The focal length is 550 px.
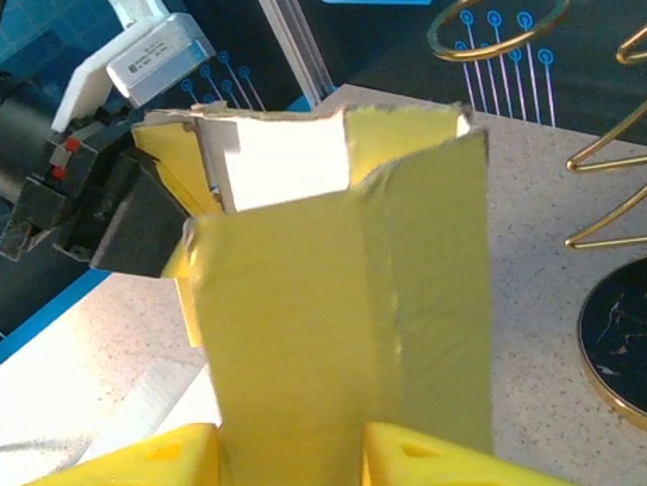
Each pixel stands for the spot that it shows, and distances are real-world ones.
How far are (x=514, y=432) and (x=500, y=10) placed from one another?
416 mm

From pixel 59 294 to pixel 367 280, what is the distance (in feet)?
2.730

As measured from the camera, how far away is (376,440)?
82 mm

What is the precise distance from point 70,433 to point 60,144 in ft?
1.497

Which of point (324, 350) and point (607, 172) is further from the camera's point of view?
point (607, 172)

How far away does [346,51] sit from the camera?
2.741ft

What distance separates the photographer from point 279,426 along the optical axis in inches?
3.64

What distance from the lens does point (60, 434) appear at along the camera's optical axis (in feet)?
1.897

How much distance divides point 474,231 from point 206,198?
19.8 centimetres

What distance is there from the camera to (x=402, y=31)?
71.2 cm

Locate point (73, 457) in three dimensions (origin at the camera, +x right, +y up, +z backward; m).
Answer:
(-0.260, -0.223, -0.547)

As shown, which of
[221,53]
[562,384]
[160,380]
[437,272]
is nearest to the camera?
[437,272]

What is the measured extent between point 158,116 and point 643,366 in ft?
1.158

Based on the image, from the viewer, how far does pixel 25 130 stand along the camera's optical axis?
24.4cm

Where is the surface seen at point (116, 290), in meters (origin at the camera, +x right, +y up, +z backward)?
(-0.283, -0.065, -0.731)

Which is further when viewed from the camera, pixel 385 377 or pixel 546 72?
pixel 546 72

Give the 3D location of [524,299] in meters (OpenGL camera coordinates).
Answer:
(0.172, -0.048, -0.483)

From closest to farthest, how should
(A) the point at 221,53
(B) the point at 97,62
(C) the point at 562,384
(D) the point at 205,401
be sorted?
(B) the point at 97,62 < (C) the point at 562,384 < (D) the point at 205,401 < (A) the point at 221,53

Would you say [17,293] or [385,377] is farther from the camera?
[17,293]

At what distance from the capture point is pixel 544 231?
0.528 meters

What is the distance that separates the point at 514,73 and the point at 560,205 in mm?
171

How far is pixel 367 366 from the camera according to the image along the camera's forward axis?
3.66 inches

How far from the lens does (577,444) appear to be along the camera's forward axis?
0.385 m
